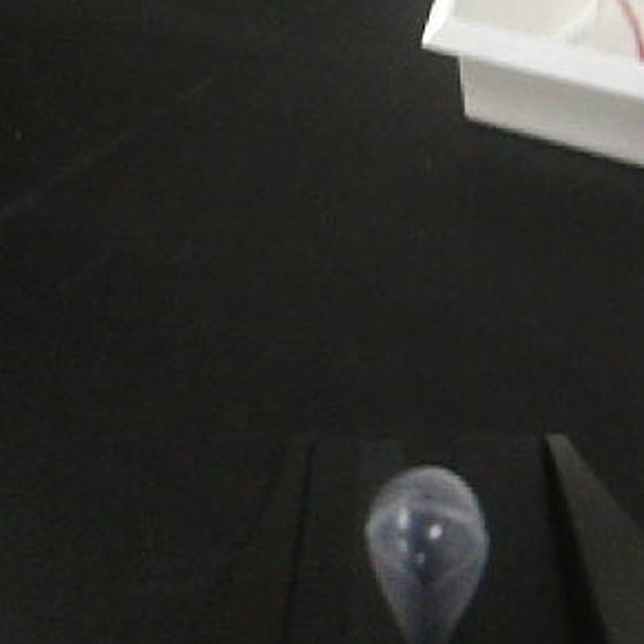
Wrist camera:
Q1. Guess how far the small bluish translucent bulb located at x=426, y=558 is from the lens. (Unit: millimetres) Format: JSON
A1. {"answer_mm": 94}

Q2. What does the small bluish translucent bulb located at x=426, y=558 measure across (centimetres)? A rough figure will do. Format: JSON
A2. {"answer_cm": 1}

